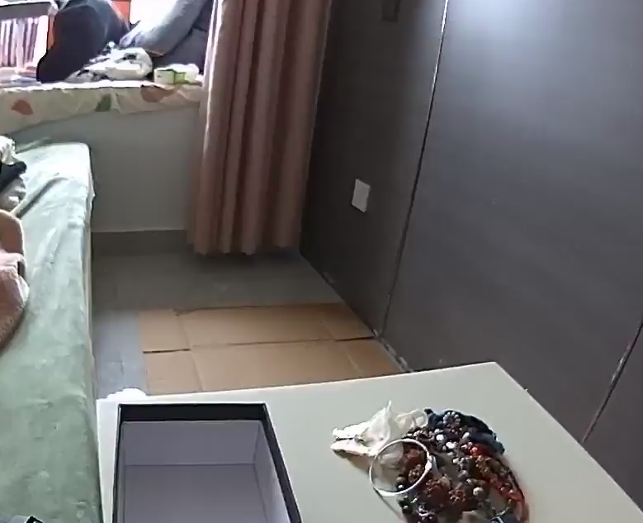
Q: How far is the point at <23, 10> located from the point at <106, 172>, in feet? Leave out the unit.
A: 2.3
Q: How much distance separates the camera from the point at <106, 172>, in feet? Leave out the unit.
A: 5.5
Q: Compare the depth of the point at <85, 439> and the point at <267, 376>; which is closer to the camera?
A: point at <85, 439>
Q: How much farther away does the point at <394, 7> sit than the point at <535, 7>, in feet? Leave out the unit.
A: 1.5
Q: what is distance of the point at <23, 10> to the camera
Answer in feet. Leave out the unit.
A: 4.7
Q: I want to know how far the point at <68, 317> is from the camera. Answer in feet. Leave out the unit.
A: 1.7
